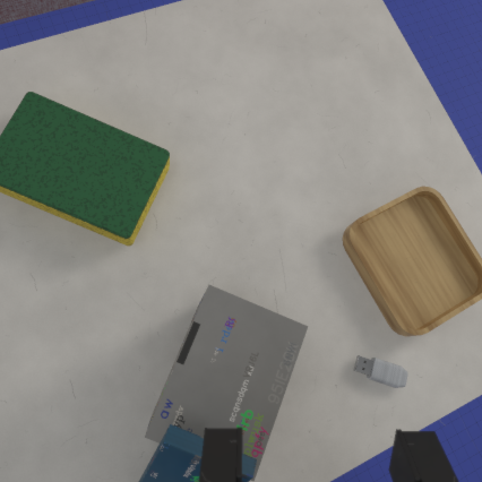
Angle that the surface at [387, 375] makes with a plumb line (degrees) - 88 degrees
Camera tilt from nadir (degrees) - 17 degrees
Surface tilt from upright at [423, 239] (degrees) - 90 degrees
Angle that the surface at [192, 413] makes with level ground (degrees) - 0 degrees
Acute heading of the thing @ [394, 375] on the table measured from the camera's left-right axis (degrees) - 17 degrees
